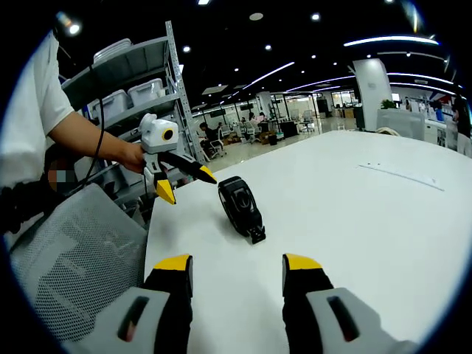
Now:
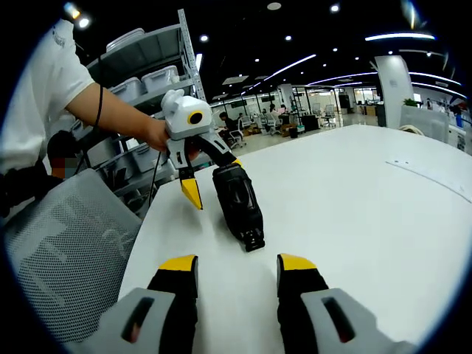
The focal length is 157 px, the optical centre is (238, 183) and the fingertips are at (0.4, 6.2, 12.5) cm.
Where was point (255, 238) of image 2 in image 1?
[258, 233]
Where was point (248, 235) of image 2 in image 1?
[252, 231]
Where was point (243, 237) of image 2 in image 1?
[249, 233]
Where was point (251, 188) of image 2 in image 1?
[252, 195]
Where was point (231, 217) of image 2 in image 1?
[238, 219]
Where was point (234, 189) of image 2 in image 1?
[240, 197]
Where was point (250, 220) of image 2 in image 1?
[253, 220]
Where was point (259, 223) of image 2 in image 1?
[260, 221]
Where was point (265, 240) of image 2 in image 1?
[265, 234]
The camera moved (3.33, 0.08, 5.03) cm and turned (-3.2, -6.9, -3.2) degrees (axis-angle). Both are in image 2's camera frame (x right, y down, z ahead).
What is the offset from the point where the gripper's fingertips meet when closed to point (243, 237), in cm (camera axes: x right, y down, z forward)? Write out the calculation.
Same point in image 1: (249, 233)
Lens distortion: small
With the camera's turn undone = (249, 233) rotated by (3.2, 6.9, 3.2) degrees = (265, 225)
Parallax in x = 265 − 243 = 22 px
Pixels from centre = 265 − 238 = 27 px
Depth = (focal length × move right − pixels from centre × move ahead) ÷ parallax = (157 × 3.33 − 27 × 5.03) ÷ 22 = (522.81 − 135.81) ÷ 22 = 387 ÷ 22 = 17.6 cm
Right of the camera ≈ 0.7 cm
Down from the camera ≈ 6.4 cm
From the fingertips = (right, down, depth) − fingertips = (0.7, 6.4, 17.6) − (0.4, 6.2, 12.5) = (0.3, 0.2, 5.1) cm
Is that point where the fingertips would close? no
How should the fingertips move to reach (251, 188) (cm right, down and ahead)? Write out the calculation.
Same point in image 1: (252, 195)
Lens distortion: small
With the camera's turn undone = (252, 195) rotated by (3.2, 6.9, 3.2) degrees = (271, 188)
Parallax in x = 271 − 251 = 20 px
Pixels from centre = 271 − 238 = 33 px
Depth = (focal length × move right − pixels from centre × move ahead) ÷ parallax = (157 × 3.33 − 33 × 5.03) ÷ 20 = (522.81 − 165.99) ÷ 20 = 356.82 ÷ 20 = 17.8 cm
Right of the camera = (x − centre x) × depth ÷ focal length = (251 − 238) × 17.8 ÷ 157 = 1.5 cm
Down from the camera = (y − centre y) × depth ÷ focal length = (188 − 183) × 17.8 ÷ 157 = 0.6 cm
From the fingertips = (right, down, depth) − fingertips = (1.5, 0.6, 17.8) − (0.4, 6.2, 12.5) = (1.1, -5.6, 5.3) cm
Is that point where the fingertips would close? no
